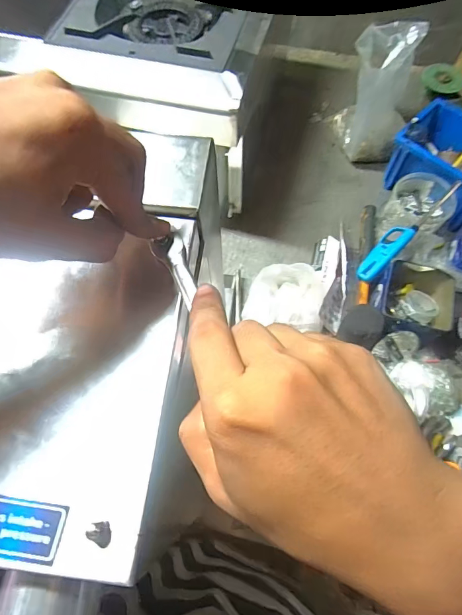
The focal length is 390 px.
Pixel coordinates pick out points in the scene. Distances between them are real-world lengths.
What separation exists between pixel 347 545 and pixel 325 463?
0.03m

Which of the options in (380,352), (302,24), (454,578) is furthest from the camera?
(302,24)

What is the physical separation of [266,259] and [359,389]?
0.67 m

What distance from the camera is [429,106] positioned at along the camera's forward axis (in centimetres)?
81.1

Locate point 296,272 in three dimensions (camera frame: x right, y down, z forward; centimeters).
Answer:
(11.8, -6.2, 69.5)

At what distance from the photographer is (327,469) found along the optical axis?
0.450 feet

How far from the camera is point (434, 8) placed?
155.4 centimetres

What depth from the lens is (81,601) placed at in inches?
7.88

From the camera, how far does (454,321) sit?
2.164ft

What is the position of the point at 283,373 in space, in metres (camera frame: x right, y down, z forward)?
(0.019, 0.025, 0.142)

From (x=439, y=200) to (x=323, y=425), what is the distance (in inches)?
30.68

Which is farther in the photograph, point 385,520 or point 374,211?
point 374,211

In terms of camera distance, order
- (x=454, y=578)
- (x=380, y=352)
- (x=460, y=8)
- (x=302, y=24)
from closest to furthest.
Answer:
(x=454, y=578)
(x=380, y=352)
(x=460, y=8)
(x=302, y=24)

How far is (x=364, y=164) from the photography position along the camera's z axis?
0.93 metres

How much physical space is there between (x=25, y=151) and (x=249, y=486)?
0.15 m

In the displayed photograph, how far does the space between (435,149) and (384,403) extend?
0.89 metres

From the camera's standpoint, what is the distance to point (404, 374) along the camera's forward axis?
0.65m

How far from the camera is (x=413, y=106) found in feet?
3.07

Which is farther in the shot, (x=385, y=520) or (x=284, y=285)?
(x=284, y=285)

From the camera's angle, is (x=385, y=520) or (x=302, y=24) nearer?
(x=385, y=520)

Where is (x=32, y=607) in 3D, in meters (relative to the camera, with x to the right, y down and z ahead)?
(-0.095, 0.144, 0.185)

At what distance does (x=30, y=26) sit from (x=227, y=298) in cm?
70.5

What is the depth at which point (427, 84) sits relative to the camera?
912 millimetres
